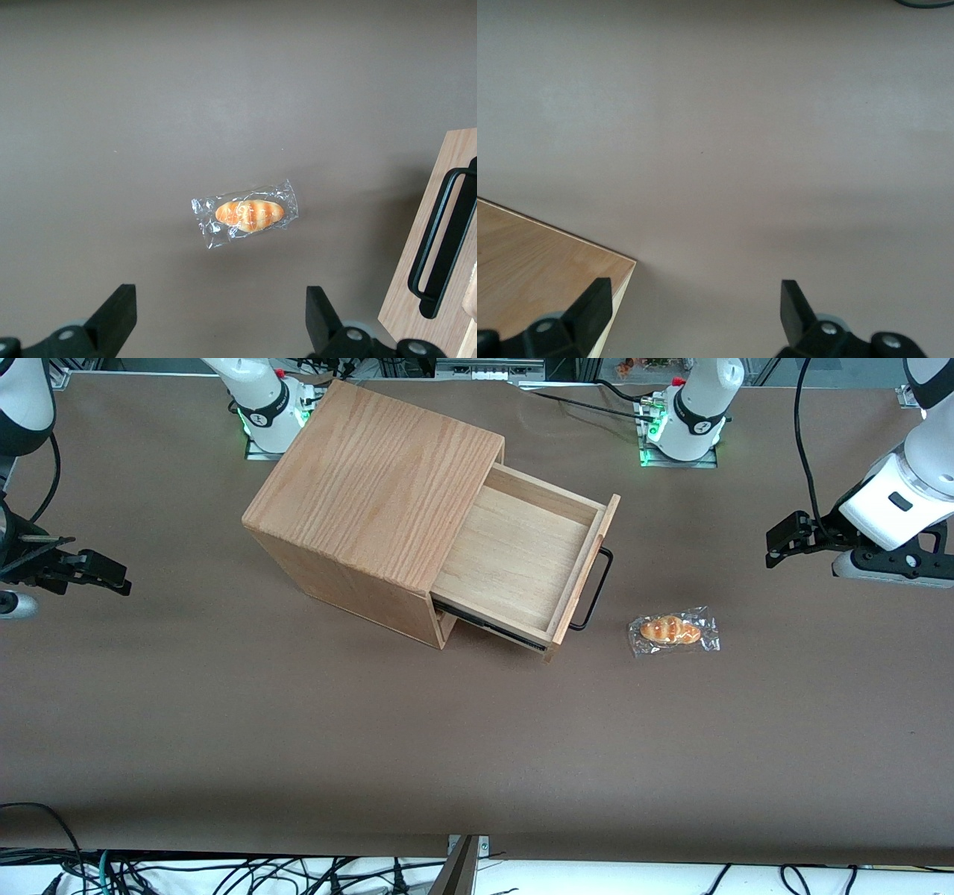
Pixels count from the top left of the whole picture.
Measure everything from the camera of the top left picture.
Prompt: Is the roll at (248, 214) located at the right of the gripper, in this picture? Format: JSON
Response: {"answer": true}

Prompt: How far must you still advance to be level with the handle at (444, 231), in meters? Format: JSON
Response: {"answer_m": 0.178}

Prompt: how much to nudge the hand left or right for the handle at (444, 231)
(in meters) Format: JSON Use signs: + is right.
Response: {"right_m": 0.258}

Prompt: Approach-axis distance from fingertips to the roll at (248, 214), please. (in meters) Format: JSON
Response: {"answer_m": 0.377}

